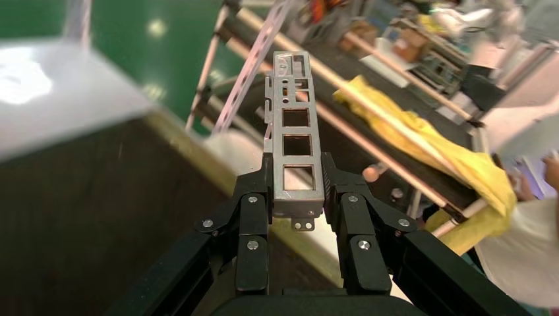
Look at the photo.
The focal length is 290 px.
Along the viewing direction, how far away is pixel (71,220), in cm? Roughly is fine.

34

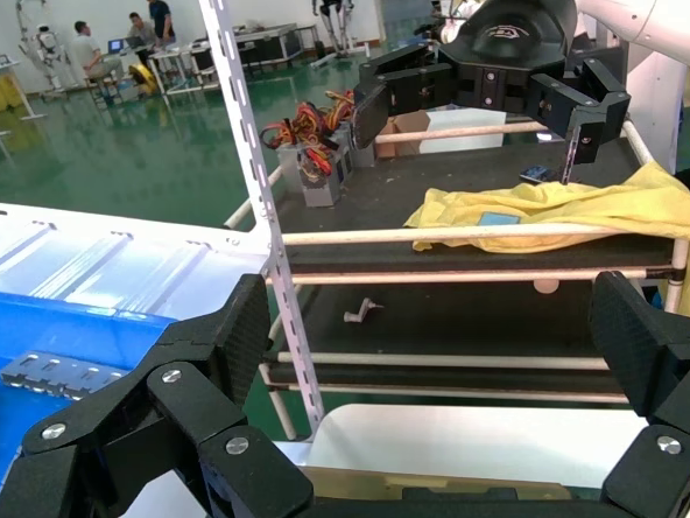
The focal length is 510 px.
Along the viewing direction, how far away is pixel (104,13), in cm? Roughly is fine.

649

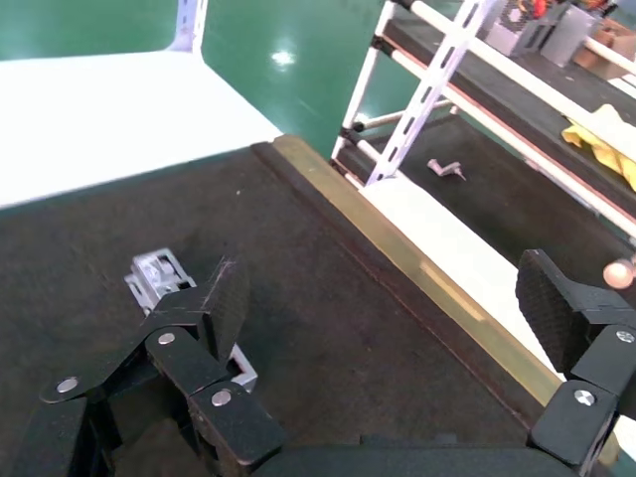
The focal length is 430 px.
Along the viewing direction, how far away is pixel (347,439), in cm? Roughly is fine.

29

